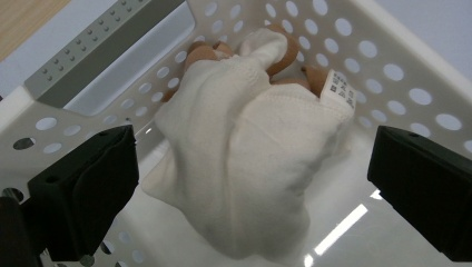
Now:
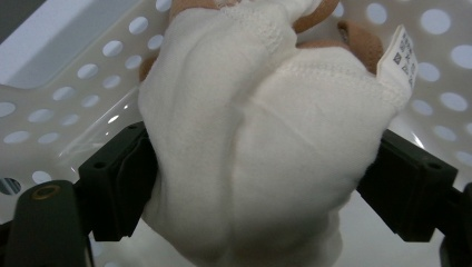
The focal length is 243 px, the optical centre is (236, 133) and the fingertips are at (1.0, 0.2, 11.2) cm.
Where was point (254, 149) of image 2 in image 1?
[240, 144]
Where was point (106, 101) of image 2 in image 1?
[136, 126]
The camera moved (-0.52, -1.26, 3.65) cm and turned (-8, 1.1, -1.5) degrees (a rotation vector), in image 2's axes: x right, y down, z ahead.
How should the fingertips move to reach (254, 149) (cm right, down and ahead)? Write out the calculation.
Same point in image 1: (240, 144)
Lens distortion: small
Corrected for the turn = (240, 144) rotated by (8, -1.1, 1.5) degrees = (235, 110)
Parallax in y = 110 - 149 = -39 px
Pixels from centre = 110 - 133 = -23 px
Depth = (focal length × move down - pixels from centre × move ahead) / parallax = (243 × (-1.26) - (-23) × 3.65) / (-39) = (-306.18 - (-83.95)) / (-39) = -222.23 / (-39) = 5.7 cm
Right of the camera = (x - centre x) × depth / focal length = (254 - 236) × 5.7 / 243 = 0.4 cm
Down from the camera = (y - centre y) × depth / focal length = (149 - 133) × 5.7 / 243 = 0.4 cm
Offset = (right, down, depth) - fingertips = (0.4, 0.4, 5.7) - (1.0, 0.2, 11.2) = (-0.6, 0.2, -5.5) cm
Between the fingers? no
